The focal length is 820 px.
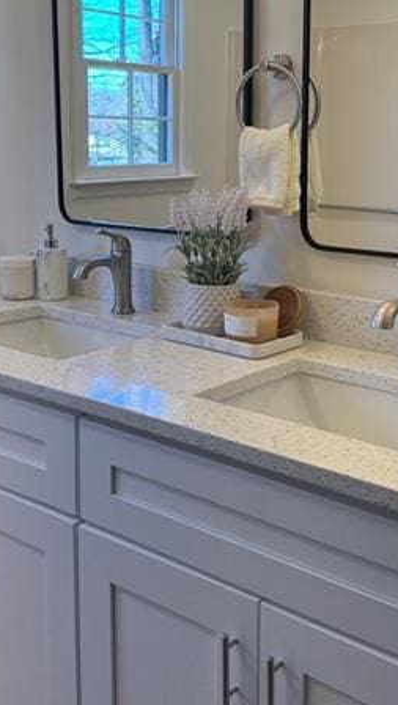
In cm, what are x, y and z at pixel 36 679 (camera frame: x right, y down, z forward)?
(-31, 61, 165)

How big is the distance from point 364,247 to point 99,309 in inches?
28.2

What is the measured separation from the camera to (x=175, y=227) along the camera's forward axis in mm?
1800

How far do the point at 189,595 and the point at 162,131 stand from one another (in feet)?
3.50

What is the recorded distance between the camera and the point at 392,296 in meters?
1.62

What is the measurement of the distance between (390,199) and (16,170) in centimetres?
114

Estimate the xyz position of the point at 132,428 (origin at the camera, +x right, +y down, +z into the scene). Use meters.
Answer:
(-0.10, 0.12, 1.33)

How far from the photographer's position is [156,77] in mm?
1884

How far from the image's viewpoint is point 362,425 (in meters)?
1.52

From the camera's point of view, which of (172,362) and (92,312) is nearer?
(172,362)

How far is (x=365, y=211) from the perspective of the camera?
1.61 metres

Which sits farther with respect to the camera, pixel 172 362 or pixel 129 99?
pixel 129 99

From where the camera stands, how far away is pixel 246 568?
123 centimetres

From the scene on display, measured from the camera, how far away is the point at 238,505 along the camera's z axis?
3.99 feet

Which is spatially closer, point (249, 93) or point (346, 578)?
point (346, 578)

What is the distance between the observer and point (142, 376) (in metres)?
1.47

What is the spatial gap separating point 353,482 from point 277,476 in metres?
0.14

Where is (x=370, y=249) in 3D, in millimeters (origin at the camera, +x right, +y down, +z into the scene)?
(341, -205, 1619)

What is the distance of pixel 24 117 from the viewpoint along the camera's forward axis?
7.25 ft

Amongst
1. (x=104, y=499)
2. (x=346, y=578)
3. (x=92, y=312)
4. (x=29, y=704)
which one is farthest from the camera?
(x=92, y=312)

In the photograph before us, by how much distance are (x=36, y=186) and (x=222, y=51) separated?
2.38 feet

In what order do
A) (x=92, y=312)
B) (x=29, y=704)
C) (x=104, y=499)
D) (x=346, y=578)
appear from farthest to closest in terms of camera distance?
1. (x=92, y=312)
2. (x=29, y=704)
3. (x=104, y=499)
4. (x=346, y=578)

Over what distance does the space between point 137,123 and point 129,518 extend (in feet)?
3.26
